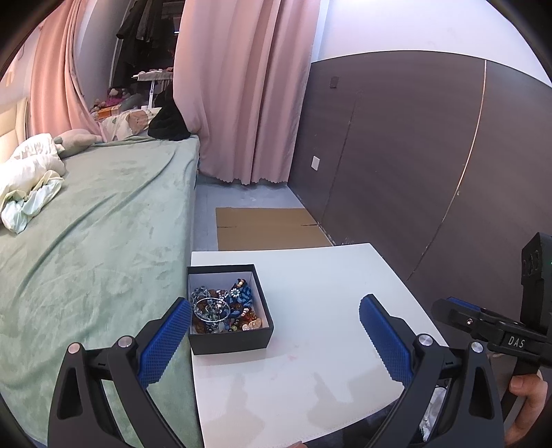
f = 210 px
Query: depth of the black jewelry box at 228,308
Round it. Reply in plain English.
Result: I'd estimate 28 cm.
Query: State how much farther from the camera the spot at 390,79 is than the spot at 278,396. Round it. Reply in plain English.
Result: The spot at 390,79 sits 48 cm further back.
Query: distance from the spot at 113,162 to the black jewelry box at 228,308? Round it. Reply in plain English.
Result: Close to 101 cm.
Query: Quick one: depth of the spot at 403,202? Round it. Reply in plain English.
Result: 77 cm.
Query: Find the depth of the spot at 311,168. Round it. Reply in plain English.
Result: Estimated at 150 cm.
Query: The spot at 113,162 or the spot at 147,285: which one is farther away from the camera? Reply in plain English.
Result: The farther one is the spot at 113,162.
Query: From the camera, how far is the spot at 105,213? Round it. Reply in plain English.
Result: Around 44 cm.
